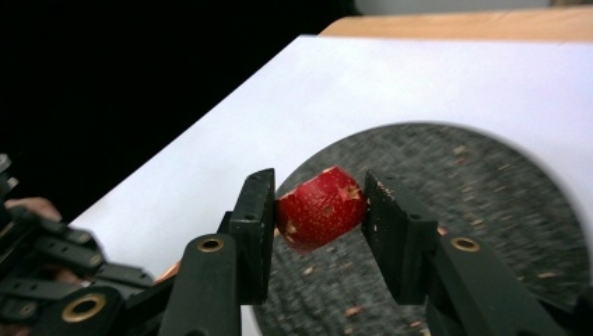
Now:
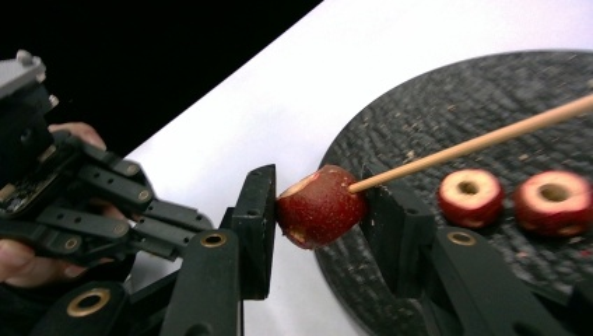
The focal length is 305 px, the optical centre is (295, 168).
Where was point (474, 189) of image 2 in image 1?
hidden
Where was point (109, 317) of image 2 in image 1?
on the gripper
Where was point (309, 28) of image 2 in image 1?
[256, 86]
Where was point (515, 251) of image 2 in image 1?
hidden
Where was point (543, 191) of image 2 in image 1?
hidden
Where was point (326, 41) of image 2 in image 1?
[270, 100]
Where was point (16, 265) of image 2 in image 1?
out of view
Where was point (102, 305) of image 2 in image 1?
on the gripper
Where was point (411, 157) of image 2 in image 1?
hidden
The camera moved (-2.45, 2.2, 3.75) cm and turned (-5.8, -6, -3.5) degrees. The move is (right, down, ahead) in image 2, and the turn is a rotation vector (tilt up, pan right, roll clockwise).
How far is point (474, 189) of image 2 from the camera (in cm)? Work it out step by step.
Same point in image 1: hidden, so can't triangulate
Depth ≈ 15.8 cm
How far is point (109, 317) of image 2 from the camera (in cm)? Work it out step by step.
Same point in image 1: it moves with the camera, so can't triangulate
Depth ≈ 4.9 cm
